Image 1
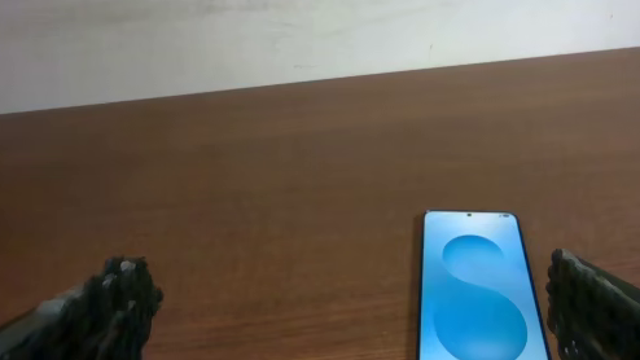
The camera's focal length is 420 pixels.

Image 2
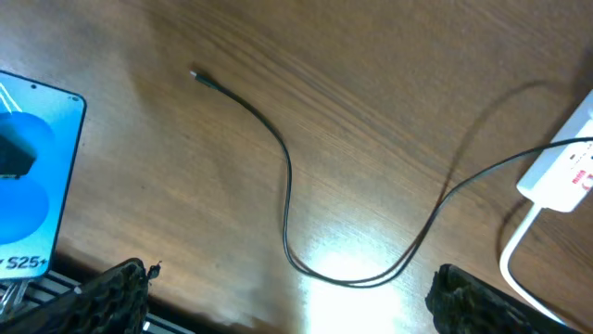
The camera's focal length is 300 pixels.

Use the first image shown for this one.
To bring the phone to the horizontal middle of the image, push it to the left.
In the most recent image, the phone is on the left.
